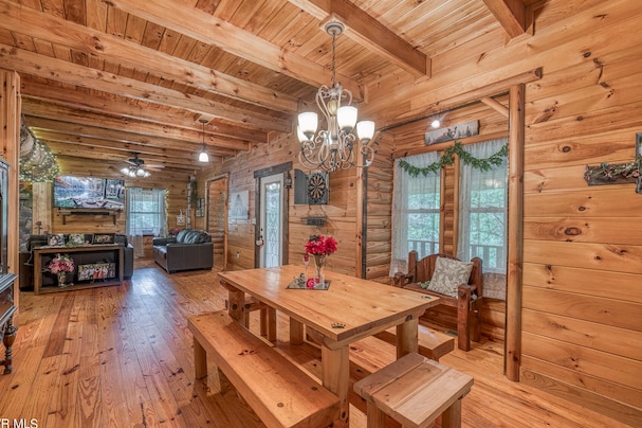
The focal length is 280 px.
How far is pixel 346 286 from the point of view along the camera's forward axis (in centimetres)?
211

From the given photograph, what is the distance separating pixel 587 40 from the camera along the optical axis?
1926 millimetres

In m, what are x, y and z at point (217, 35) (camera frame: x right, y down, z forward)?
(-0.84, -1.45, 2.32)

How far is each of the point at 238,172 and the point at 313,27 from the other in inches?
183

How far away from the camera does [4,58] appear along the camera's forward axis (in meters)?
2.75

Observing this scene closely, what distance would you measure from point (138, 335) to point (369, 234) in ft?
9.29

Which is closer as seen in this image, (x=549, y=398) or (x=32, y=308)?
(x=549, y=398)

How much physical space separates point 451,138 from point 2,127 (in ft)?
16.0

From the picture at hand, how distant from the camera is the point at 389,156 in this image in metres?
3.92

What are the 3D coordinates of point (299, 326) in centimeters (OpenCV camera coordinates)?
(-21, 111, 274)

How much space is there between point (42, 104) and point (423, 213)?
18.6 ft

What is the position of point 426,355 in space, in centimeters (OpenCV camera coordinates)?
(71, 94, 186)

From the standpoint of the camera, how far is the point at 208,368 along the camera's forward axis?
2.37 meters

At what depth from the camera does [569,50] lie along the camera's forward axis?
6.57 ft

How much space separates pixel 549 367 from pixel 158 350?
10.7ft

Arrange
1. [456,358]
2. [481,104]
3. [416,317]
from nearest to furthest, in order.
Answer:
[416,317], [456,358], [481,104]

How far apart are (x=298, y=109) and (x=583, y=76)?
119 inches

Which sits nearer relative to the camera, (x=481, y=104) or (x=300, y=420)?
(x=300, y=420)

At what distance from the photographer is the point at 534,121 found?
2.16 meters

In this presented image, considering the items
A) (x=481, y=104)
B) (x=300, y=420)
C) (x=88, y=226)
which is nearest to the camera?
(x=300, y=420)

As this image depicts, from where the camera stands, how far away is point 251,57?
2.57m

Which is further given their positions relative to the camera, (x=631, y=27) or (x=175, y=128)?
(x=175, y=128)

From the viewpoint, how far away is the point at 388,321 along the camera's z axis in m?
1.53
